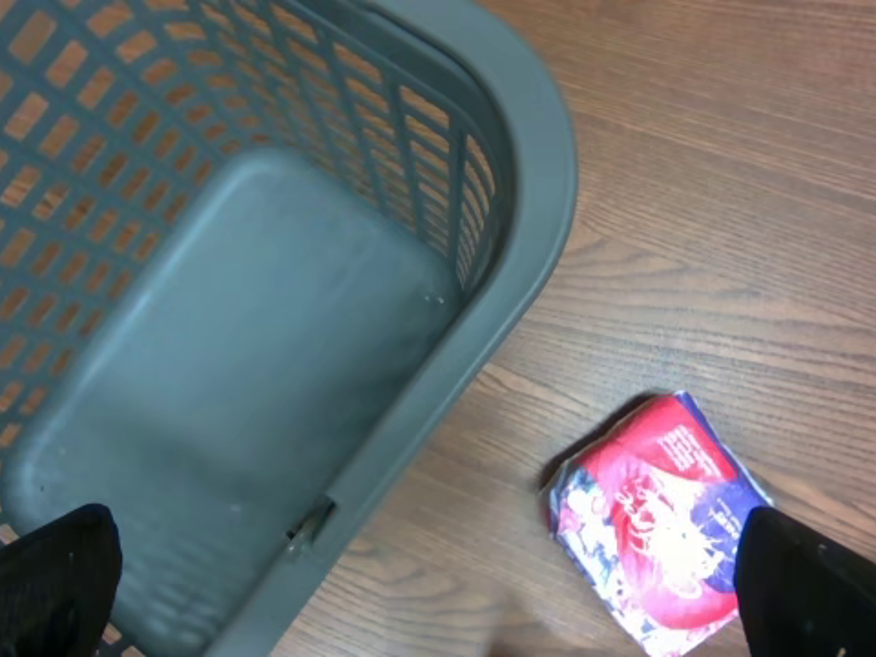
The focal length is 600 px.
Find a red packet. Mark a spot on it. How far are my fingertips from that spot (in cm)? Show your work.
Where the fingertips would meet: at (412, 540), depth ≈ 9.5 cm
Red packet: at (654, 495), depth ≈ 37.4 cm
Forward = object depth - fingertip depth = 37.4 - 9.5 = 27.9 cm
Right of the fingertips ≈ 15.0 cm
Down from the fingertips ≈ 7.1 cm
Distance = sqrt(forward^2 + right^2 + down^2) = sqrt(27.9^2 + 15.0^2 + 7.1^2) = 32.5 cm
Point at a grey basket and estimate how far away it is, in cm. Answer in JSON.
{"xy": [154, 334], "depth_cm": 47.1}
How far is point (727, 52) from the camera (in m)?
0.461
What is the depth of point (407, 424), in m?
0.180
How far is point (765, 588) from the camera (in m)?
0.086
